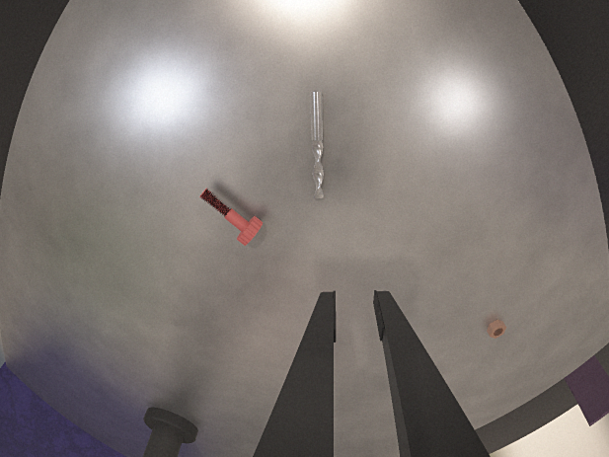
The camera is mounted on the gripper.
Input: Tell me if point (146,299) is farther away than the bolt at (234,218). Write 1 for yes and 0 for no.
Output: 1
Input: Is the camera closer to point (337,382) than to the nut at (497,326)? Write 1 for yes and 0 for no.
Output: 0
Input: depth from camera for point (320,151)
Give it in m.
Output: Approximately 0.165 m.
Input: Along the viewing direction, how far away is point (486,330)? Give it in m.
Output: Somewhere near 0.230 m.
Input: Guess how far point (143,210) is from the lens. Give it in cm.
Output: I'd say 19.8 cm.
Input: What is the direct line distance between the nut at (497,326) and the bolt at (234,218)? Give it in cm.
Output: 24.1 cm or so.
